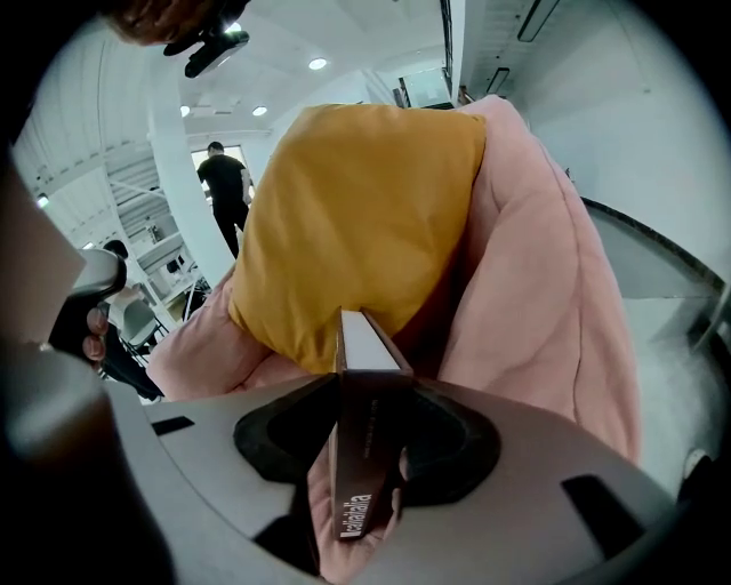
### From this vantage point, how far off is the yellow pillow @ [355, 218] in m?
0.195 meters.

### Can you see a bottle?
No.

